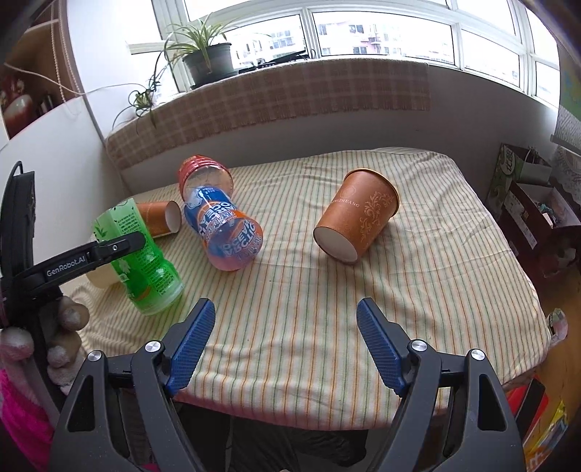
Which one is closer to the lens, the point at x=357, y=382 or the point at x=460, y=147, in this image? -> the point at x=357, y=382
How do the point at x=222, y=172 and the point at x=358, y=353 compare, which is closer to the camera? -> the point at x=358, y=353
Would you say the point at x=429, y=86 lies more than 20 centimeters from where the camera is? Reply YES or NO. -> YES
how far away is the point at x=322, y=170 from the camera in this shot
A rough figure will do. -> 37 centimeters
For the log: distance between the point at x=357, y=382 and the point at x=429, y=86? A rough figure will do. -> 58 centimeters
